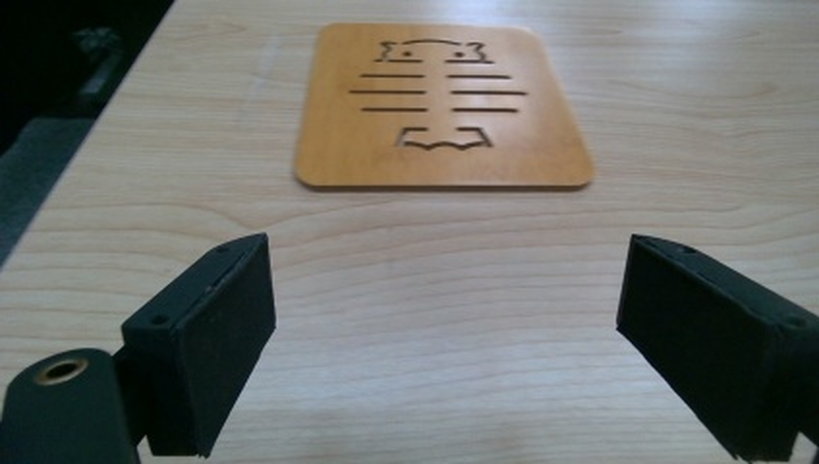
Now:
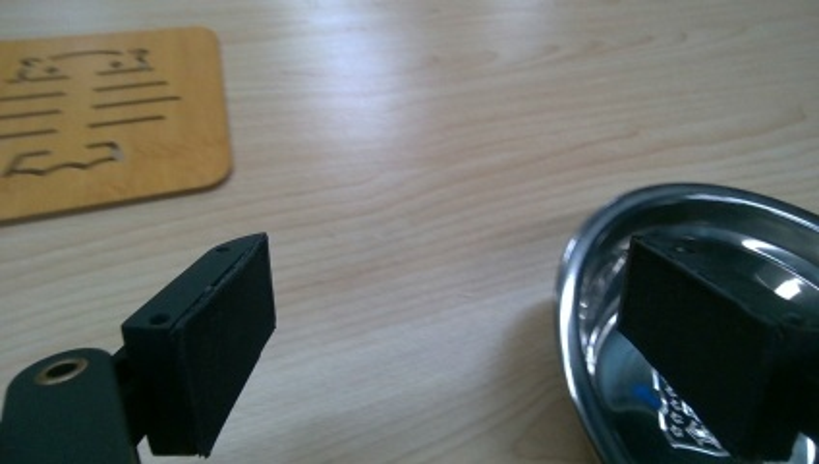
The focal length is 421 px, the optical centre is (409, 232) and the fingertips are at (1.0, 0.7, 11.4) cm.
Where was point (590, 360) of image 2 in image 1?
out of view
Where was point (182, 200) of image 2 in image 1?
[552, 195]
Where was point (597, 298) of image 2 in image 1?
out of view
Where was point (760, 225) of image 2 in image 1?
out of view
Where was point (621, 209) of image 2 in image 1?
out of view
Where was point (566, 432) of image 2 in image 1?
out of view
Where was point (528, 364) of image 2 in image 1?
out of view
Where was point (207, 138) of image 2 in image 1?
[563, 138]
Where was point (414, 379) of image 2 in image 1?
out of view
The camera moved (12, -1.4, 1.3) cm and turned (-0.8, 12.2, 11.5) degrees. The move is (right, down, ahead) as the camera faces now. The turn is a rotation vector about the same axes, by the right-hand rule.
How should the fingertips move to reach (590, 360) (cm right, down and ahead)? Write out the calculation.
Match in image 1: out of view, so can't triangulate
Depth ≈ 14.6 cm
Right of the camera = (x - centre x) * depth / focal length = (590 - 409) * 14.6 / 421 = 6.3 cm
Down from the camera = (y - centre y) * depth / focal length = (360 - 232) * 14.6 / 421 = 4.4 cm
From the fingertips = (right, down, depth) - fingertips = (6.3, 4.4, 14.6) - (1.0, 0.7, 11.4) = (5.3, 3.7, 3.2) cm
Between the fingers? no
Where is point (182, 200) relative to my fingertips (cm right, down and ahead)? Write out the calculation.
Match in image 1: (552, 195)
Lens distortion: small
With the camera's turn undone = (552, 195) rotated by (0.8, -12.2, -11.5) degrees = (448, 173)
Disparity in x = 448 - 182 = 266 px
Pixels from centre = 448 - 409 = 39 px
Depth = (focal length * move right - pixels from centre * move ahead) / disparity = (421 * 12 - 39 * 1.3) / 266 = (5052 - 50.7) / 266 = 5001.3 / 266 = 18.8 cm
Right of the camera = (x - centre x) * depth / focal length = (182 - 409) * 18.8 / 421 = -10.1 cm
Down from the camera = (y - centre y) * depth / focal length = (200 - 232) * 18.8 / 421 = -1.4 cm
From the fingertips = (right, down, depth) - fingertips = (-10.1, -1.4, 18.8) - (1.0, 0.7, 11.4) = (-11.1, -2.1, 7.4) cm
Between the fingers? no
